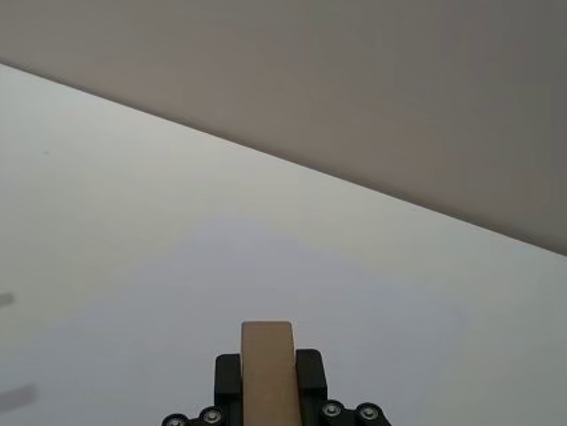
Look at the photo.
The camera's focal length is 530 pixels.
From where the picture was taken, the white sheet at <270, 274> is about 37.2 cm away.
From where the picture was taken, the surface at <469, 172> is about 44.4 cm away.
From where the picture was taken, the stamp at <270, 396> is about 15.8 cm away.
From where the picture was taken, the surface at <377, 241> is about 41.9 cm away.
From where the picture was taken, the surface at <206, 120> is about 56.0 cm away.
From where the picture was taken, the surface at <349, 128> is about 48.1 cm away.
